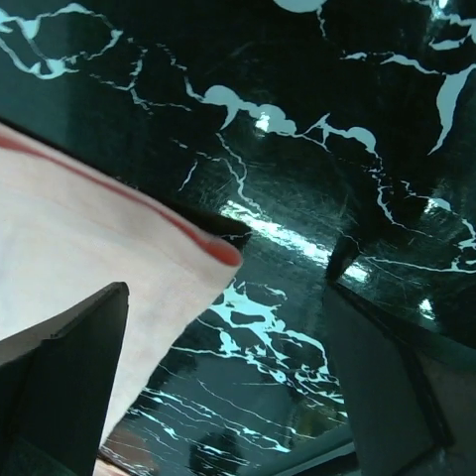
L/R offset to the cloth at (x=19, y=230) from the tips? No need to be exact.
Left by 10 centimeters
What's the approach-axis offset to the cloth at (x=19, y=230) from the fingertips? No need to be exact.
4 centimeters
